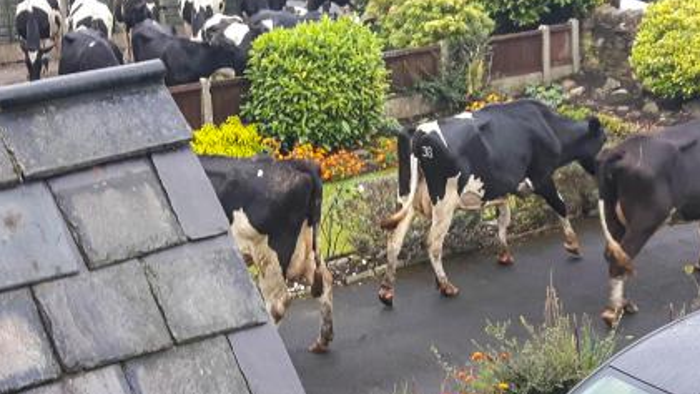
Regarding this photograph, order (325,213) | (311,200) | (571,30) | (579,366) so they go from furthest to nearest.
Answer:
(571,30), (325,213), (311,200), (579,366)

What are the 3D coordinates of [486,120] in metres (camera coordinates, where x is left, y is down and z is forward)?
(-1.34, -0.75, 12.21)

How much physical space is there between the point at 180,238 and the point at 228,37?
14578 mm

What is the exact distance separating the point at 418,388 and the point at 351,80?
6810 millimetres

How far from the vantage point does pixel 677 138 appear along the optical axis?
11426 millimetres

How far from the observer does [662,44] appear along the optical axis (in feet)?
58.4

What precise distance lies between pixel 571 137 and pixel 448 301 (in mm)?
2158

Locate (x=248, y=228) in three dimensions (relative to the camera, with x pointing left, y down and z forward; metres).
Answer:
(0.85, 0.26, 10.48)

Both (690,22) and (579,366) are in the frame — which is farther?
(690,22)

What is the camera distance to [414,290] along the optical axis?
12.4 m

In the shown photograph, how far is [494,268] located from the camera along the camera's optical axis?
42.3 feet

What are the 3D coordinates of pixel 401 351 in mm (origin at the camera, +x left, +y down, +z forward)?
(-452, 1346, 10966)

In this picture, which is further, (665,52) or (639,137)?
(665,52)

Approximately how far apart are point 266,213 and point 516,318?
2.67 m

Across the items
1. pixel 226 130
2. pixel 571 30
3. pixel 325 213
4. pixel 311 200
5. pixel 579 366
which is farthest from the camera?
pixel 571 30

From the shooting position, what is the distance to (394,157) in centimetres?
1640

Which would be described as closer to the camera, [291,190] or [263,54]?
[291,190]

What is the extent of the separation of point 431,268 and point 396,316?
1.31 meters

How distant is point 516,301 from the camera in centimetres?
1197

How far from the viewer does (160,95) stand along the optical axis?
145 inches

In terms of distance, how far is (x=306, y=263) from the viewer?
35.5 feet

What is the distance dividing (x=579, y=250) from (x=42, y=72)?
1209 centimetres

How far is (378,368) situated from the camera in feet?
34.9
